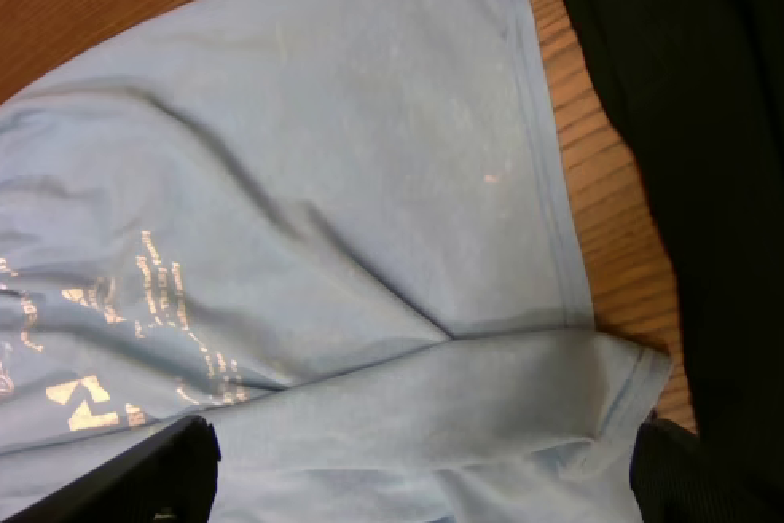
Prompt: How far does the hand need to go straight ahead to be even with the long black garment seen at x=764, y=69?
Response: About 15.6 cm, forward only.

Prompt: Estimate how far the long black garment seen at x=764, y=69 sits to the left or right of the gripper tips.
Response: About 14.1 cm to the right.

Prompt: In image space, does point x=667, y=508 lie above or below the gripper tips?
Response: Point x=667, y=508 appears below the gripper tips in the photo.

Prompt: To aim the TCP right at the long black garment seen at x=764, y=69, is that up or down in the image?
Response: It's up.

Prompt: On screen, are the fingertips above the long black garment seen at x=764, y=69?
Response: No.

